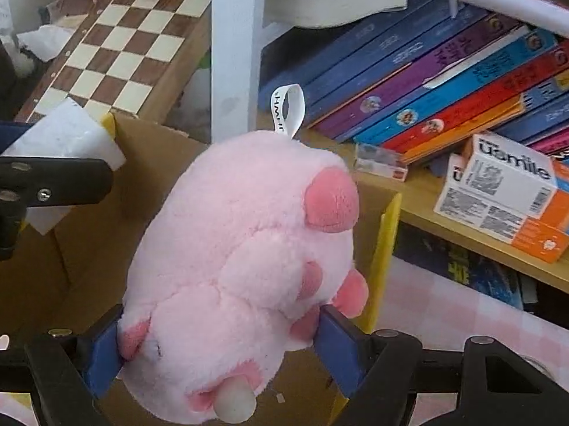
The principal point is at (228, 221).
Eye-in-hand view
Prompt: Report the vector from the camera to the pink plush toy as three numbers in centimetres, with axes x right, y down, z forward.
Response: (0.6, 1.5, 11.4)

